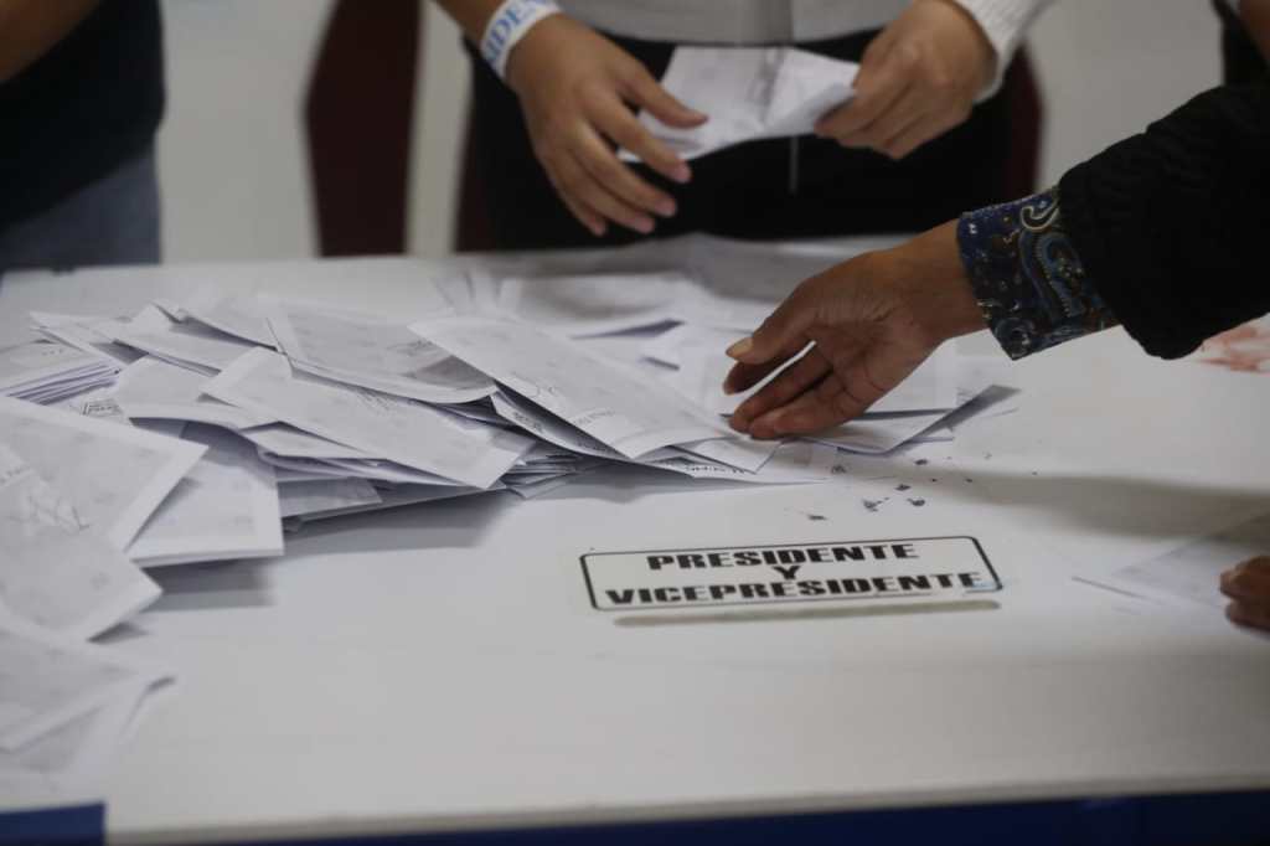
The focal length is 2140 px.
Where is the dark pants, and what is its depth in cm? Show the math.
Pixel: (747, 174)
Endpoints: (476, 174), (1006, 178)
Span in pixels = √((1006 - 476)² + (178 - 174)²) = 530 px
Actual span ≈ 35.1 cm
Distance = focal length · actual span / span in pixels = 2140 · 35.1 / 530 = 141.7 cm
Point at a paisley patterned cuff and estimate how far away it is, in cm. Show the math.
Pixel: (1028, 274)
Endpoints: (990, 207), (1067, 339)
Span in pixels = √((1067 - 990)² + (339 - 207)²) = 153 px
Actual span ≈ 7.4 cm
Distance = focal length · actual span / span in pixels = 2140 · 7.4 / 153 = 103.5 cm
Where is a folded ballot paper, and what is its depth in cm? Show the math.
Pixel: (749, 96)
Endpoints: (640, 115), (853, 77)
Span in pixels = √((853 - 640)² + (115 - 77)²) = 216 px
Actual span ≈ 13.1 cm
Distance = focal length · actual span / span in pixels = 2140 · 13.1 / 216 = 129.8 cm
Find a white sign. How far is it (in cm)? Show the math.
Pixel: (791, 576)
Endpoints: (589, 579), (990, 568)
Span in pixels = √((990 - 589)² + (579 - 568)²) = 401 px
Actual span ≈ 18.6 cm
Distance = focal length · actual span / span in pixels = 2140 · 18.6 / 401 = 99.3 cm
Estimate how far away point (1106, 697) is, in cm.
91.1
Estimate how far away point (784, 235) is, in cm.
142.5
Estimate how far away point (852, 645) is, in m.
0.945
